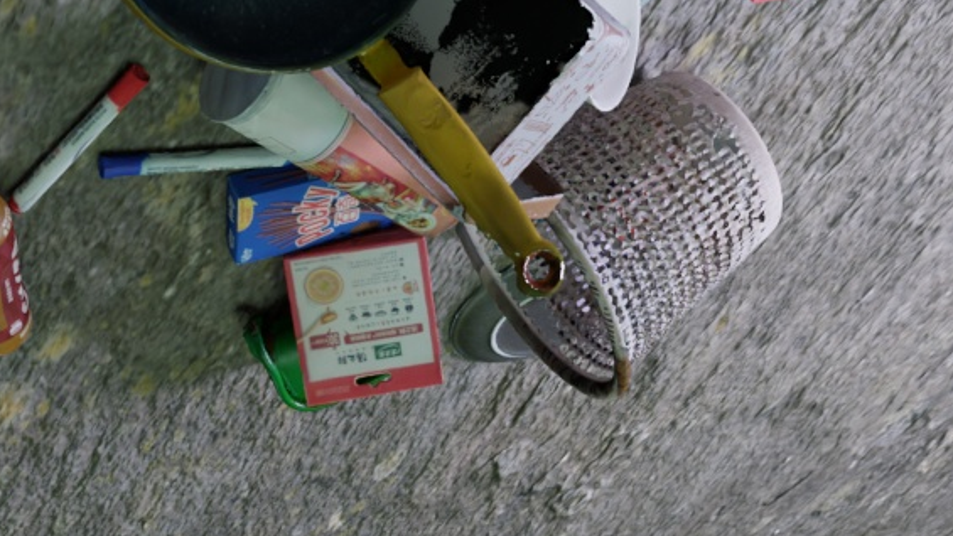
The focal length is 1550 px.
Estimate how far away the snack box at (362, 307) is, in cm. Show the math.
Opposite edges: (353, 238), (380, 394)
True size across the view ≈ 12.6 cm
Apparent size = sqrt((380 - 353)^2 + (394 - 238)^2) = 158 px
Distance = focal length * true size / apparent size = 1550 * 12.6 / 158 = 123.6 cm
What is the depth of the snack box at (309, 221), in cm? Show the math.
Opposite edges: (230, 253), (390, 218)
True size across the view ≈ 12.5 cm
Apparent size = sqrt((390 - 230)^2 + (253 - 218)^2) = 164 px
Distance = focal length * true size / apparent size = 1550 * 12.5 / 164 = 118.1 cm
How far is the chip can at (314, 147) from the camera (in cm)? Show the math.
Opposite edges: (202, 77), (455, 218)
True size across the view ≈ 20.0 cm
Apparent size = sqrt((455 - 202)^2 + (218 - 77)^2) = 290 px
Distance = focal length * true size / apparent size = 1550 * 20.0 / 290 = 106.9 cm
